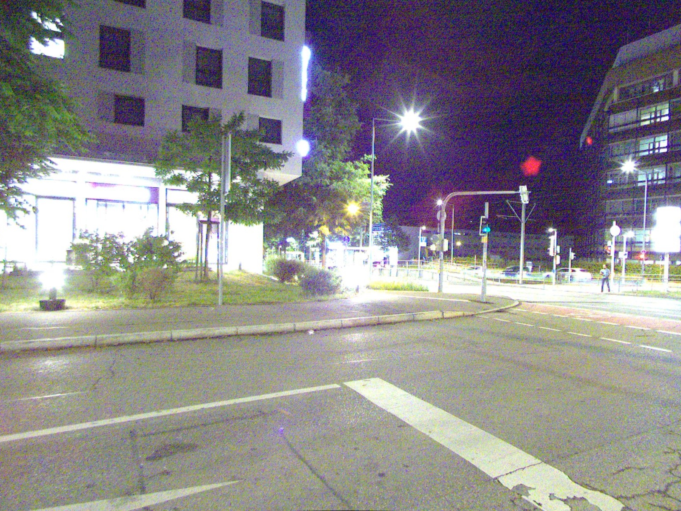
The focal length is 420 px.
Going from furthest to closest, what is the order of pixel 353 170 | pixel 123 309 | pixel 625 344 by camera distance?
pixel 353 170 > pixel 123 309 > pixel 625 344

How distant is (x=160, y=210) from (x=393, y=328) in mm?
15081

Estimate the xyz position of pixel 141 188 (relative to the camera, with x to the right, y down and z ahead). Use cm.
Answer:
(-905, -291, 1934)

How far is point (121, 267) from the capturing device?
1197 cm

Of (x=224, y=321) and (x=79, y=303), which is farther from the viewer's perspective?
(x=79, y=303)

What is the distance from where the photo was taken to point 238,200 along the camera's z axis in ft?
43.7

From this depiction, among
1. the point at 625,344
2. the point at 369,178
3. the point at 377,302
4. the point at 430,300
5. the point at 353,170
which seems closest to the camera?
the point at 625,344

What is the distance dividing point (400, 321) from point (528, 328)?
2686 mm

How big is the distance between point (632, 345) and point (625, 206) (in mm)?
59564

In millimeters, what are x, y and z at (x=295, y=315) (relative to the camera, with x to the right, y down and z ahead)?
(-915, 1176, 8590)

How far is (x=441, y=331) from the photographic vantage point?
26.2 feet

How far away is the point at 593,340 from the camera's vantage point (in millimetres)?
7571

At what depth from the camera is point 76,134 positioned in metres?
8.52

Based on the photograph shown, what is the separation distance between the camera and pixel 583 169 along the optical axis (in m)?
75.7

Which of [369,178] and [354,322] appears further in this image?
[369,178]

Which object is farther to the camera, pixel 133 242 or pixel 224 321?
pixel 133 242

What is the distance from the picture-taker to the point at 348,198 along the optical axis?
97.9ft

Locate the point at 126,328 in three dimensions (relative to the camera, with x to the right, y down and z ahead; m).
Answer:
(-3.43, 1.12, 6.79)

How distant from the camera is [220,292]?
454 inches

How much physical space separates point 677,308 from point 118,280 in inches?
663

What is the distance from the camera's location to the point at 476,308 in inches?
481

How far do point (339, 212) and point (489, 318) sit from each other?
878 inches

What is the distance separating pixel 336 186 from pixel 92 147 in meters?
15.1
